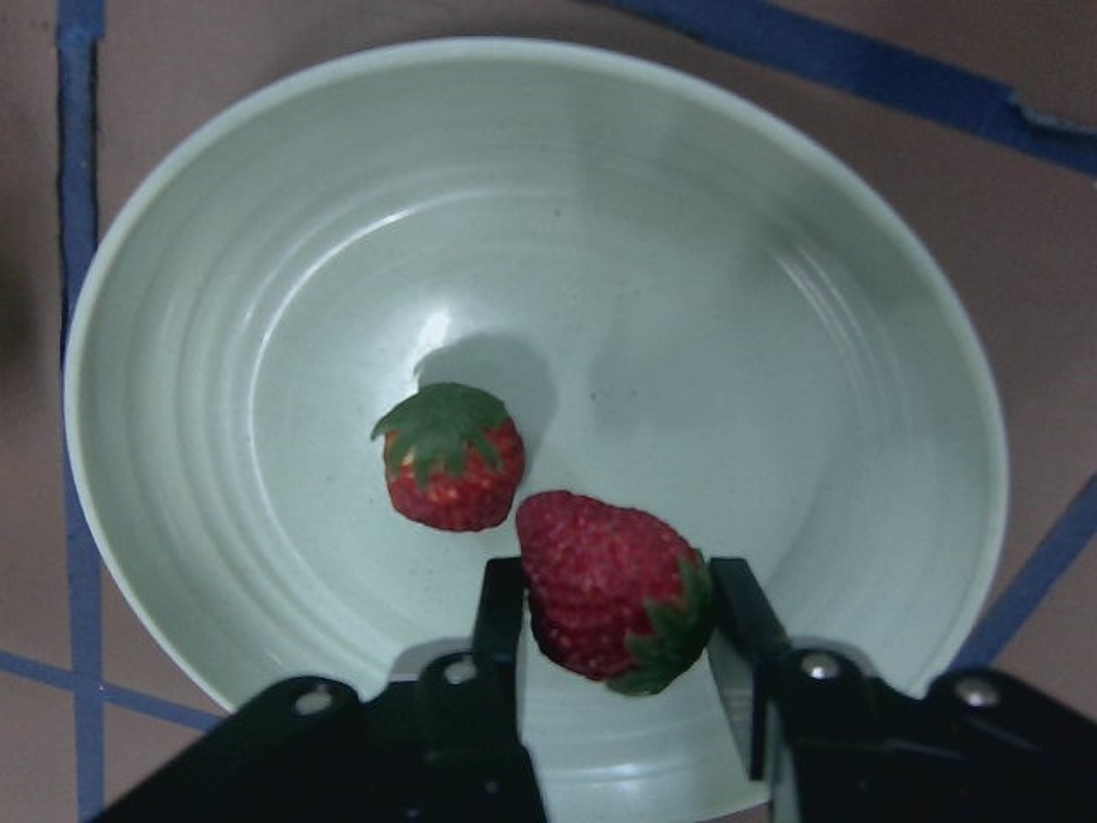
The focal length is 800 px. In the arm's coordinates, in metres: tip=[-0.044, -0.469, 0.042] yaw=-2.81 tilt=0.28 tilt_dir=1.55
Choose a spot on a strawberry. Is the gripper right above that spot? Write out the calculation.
Strawberry: at (619, 583)
Where the gripper would land: (620, 604)
Error right in the image ≈ 0.001 m
Error up in the image ≈ 0.018 m
Image right, in the arm's axes = (cos(yaw), sin(yaw)) = (cos(-2.81), sin(-2.81)) = (-0.946, -0.326)
Image up, in the arm's axes = (-sin(yaw), cos(yaw)) = (0.326, -0.946)
Move = error right × image right + error up × image up = 0.001 × (-0.946, -0.326) + 0.018 × (0.326, -0.946) = (0.005, -0.017) m
Target = tip + move = (-0.044, -0.469) + (0.005, -0.017) = (-0.039, -0.486) m
Length of the move = √(0.005² + (-0.017)²) = 0.018 m
Lined up (within 0.02 m)? 0.018 < 0.02, so yes
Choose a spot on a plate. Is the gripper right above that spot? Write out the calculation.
Plate: at (722, 343)
Where the gripper would land: (620, 604)
Error right in the image ≈ 0.020 m
Error up in the image ≈ 0.043 m
Image right, in the arm's axes = (cos(yaw), sin(yaw)) = (cos(-2.81), sin(-2.81)) = (-0.946, -0.326)
Image up, in the arm's axes = (-sin(yaw), cos(yaw)) = (0.326, -0.946)
Move = error right × image right + error up × image up = 0.020 × (-0.946, -0.326) + 0.043 × (0.326, -0.946) = (-0.005, -0.047) m
Target = tip + move = (-0.044, -0.469) + (-0.005, -0.047) = (-0.049, -0.516) m
Length of the move = √((-0.005)² + (-0.047)²) = 0.047 m
Lined up (within 0.02 m)? 0.047 ≥ 0.02, so no
